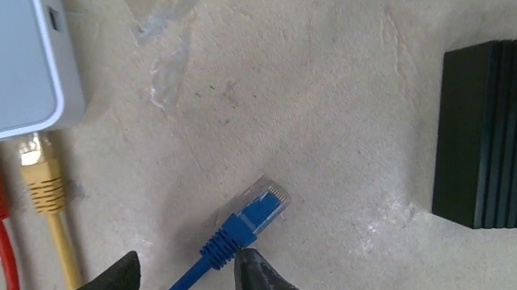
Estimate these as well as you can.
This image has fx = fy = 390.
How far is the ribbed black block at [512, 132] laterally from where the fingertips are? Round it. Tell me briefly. Should be 11 cm right.
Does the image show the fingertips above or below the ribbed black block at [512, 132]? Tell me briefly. In the image, the fingertips are below the ribbed black block at [512, 132].
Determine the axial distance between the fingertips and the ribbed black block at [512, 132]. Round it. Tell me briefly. Still 2 cm.
